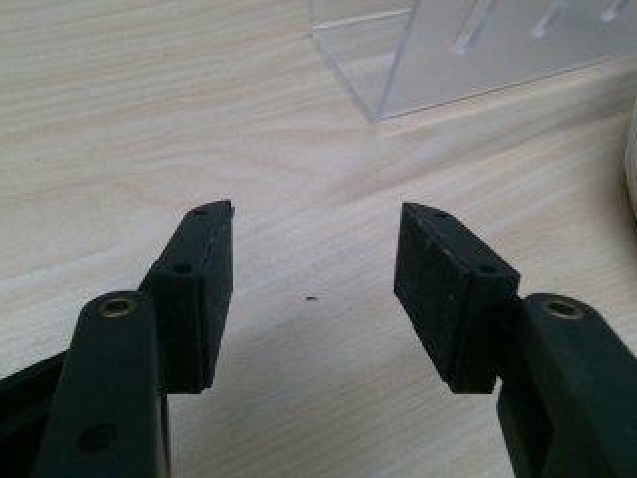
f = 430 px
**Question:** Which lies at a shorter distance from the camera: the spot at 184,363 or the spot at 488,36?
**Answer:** The spot at 184,363.

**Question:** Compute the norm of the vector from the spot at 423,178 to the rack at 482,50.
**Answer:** 2.1 inches.

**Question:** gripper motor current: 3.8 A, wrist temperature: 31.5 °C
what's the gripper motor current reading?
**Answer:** 3.8 A

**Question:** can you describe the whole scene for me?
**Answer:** two black gripper fingers reach in from the bottom corners over a light wood-grain surface, with nothing held between them. a see-through plastic piece with slots sits at the top right, and the edge of something pale pokes in at the right side. there's also a tiny brown speck on the surface between the fingers.

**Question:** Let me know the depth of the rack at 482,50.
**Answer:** 6.6 inches.

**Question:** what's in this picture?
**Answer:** a black two-finger gripper is held over a pale wood-grain surface, with a clear plastic object near the top.

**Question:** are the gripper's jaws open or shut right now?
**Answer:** they're open

